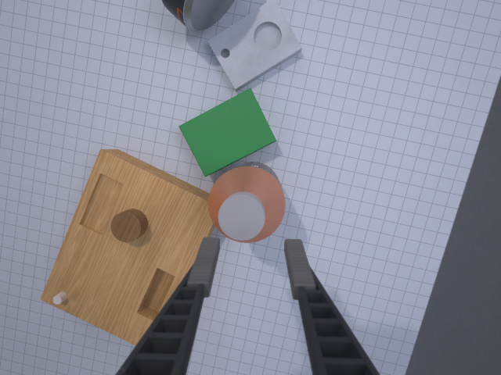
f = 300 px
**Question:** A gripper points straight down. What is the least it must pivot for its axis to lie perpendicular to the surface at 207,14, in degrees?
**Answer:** 90

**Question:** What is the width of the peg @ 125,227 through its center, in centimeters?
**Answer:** 3

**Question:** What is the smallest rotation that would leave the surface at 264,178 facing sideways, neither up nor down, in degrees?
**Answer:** 32

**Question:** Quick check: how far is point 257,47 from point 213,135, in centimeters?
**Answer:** 10

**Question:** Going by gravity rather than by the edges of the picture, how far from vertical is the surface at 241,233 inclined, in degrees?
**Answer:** 90

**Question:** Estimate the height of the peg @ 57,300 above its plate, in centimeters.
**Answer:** 1

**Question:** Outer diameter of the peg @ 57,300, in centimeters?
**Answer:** 1

